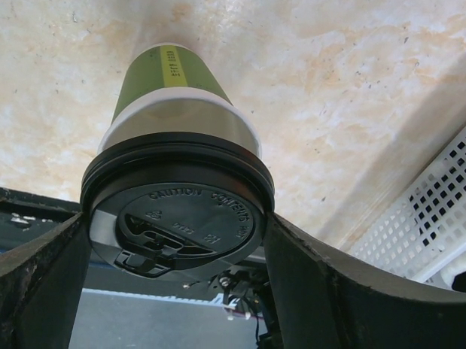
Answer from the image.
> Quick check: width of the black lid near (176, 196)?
about 7.6 cm
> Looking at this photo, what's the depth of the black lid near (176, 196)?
about 12.7 cm
